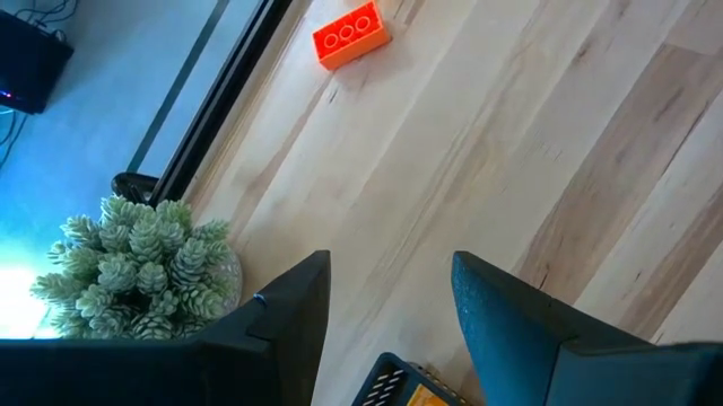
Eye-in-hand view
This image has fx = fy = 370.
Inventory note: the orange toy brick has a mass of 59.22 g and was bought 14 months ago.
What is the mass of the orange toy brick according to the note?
59.22 g
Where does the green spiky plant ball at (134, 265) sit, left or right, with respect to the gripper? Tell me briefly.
Easy: left.
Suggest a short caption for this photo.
Robot gripper above a wooden table
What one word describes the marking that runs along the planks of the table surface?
Grain
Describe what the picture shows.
A dark two-fingered gripper is held over a light wooden surface with an orange toy brick, a pale green plant and part of a black slotted container in view.
